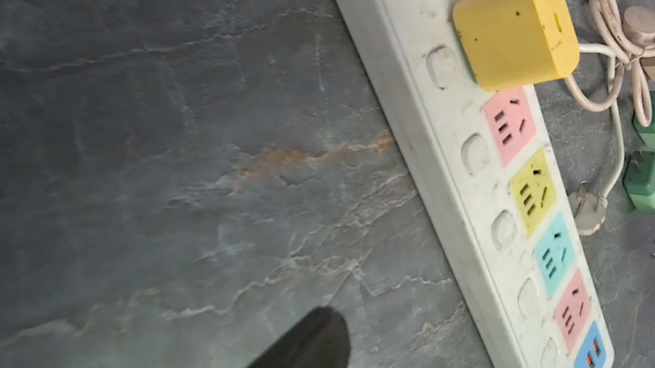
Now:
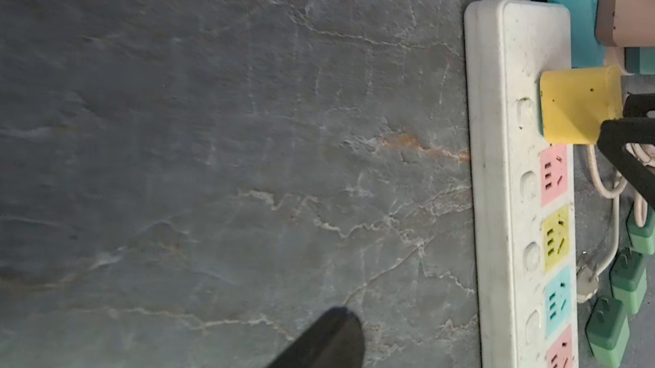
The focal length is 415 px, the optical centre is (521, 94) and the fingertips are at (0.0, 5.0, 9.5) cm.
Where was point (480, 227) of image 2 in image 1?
[433, 214]
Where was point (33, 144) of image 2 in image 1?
out of view
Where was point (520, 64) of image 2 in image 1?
[415, 4]
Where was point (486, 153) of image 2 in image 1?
[407, 131]
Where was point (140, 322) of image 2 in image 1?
out of view
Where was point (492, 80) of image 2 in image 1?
[379, 40]
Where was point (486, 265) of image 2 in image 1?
[453, 252]
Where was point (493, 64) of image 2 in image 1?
[373, 19]
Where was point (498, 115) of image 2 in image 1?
[403, 82]
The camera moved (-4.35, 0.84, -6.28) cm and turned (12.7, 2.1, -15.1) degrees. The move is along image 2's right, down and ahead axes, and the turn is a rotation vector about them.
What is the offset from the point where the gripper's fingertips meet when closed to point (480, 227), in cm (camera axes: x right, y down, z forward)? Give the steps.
Match in image 1: (433, 214)
Lens distortion: small
Without the rotation = (433, 214) rotated by (-12.7, -2.1, 15.1) degrees = (364, 290)
Disparity in x = 364 - 480 = -116 px
Pixels from centre = 364 - 521 = -157 px
Depth = (focal length × move right - pixels from centre × move ahead) / disparity = (415 × (-4.35) - (-157) × (-6.28)) / (-116) = (-1805.25 - 985.96) / (-116) = -2791.21 / (-116) = 24.1 cm
Right of the camera ≈ -2.4 cm
Down from the camera ≈ 7.3 cm
From the fingertips = (right, down, depth) - fingertips = (-2.4, 7.3, 24.1) - (0.0, 5.0, 9.5) = (-2.4, 2.3, 14.6) cm
Would the fingertips close on that exact spot? no
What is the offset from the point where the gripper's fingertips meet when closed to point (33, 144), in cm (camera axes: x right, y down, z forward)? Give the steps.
Match in image 1: out of view, so can't triangulate
Estimated depth ≈ 10.8 cm
Right of the camera = (x - centre x) × depth / focal length = (33 - 521) × 10.8 / 415 = -12.7 cm
Down from the camera = (y - centre y) × depth / focal length = (144 - 94) × 10.8 / 415 = 1.3 cm
From the fingertips = (right, down, depth) - fingertips = (-12.7, 1.3, 10.8) - (0.0, 5.0, 9.5) = (-12.7, -3.7, 1.3) cm
Would the fingertips close on that exact spot? no
